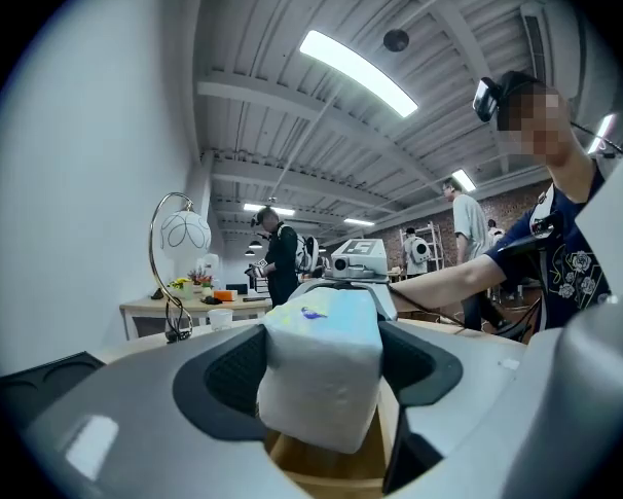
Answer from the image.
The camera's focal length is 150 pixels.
Prompt: Give me the depth of the spot at 394,221. Answer in m. Tell me briefly.
Response: 4.45 m or so.

Prompt: Give me the depth of the spot at 301,225. Answer in m. Tell me briefly.
Response: 4.82 m or so.

Prompt: Give me the depth of the spot at 287,203. Answer in m. Tell me briefly.
Response: 4.15 m or so.

Prompt: Give me the depth of the spot at 358,178. Answer in m. Tell me briefly.
Response: 3.21 m or so.

